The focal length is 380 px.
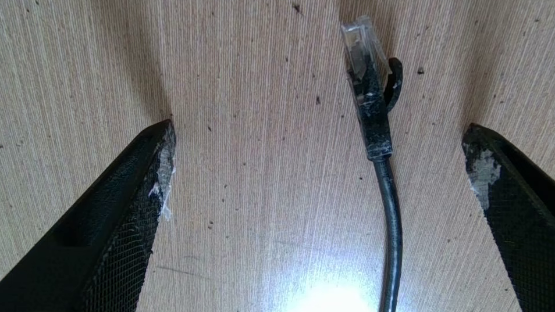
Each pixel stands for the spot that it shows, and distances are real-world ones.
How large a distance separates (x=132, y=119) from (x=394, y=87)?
7.5 cm

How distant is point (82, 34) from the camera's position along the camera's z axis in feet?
0.31

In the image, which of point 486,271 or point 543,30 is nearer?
point 543,30

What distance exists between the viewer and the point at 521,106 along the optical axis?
0.11 m

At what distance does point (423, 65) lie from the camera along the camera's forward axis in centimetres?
10.5

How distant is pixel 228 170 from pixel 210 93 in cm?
2.6

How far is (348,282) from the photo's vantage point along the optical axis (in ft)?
0.48

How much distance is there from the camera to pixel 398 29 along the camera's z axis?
3.93 inches

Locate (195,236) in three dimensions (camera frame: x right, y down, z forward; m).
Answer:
(-0.029, 0.028, 0.132)

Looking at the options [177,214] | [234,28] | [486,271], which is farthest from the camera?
[486,271]

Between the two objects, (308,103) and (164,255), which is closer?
(308,103)

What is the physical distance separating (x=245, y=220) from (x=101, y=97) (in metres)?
0.06

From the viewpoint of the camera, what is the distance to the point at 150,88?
0.10 m

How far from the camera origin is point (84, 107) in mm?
106

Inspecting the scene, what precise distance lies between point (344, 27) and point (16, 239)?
12.7cm

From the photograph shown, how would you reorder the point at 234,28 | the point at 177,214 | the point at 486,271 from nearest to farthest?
the point at 234,28
the point at 177,214
the point at 486,271

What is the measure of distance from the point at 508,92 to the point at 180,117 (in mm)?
97

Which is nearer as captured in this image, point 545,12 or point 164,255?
point 545,12

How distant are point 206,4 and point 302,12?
24 millimetres

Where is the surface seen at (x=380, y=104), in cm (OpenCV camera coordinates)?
(2.9, -1.4, 10.6)

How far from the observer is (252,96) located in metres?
0.11

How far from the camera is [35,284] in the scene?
0.06 meters

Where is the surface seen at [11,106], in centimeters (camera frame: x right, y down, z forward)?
(-7.3, -1.4, 10.5)
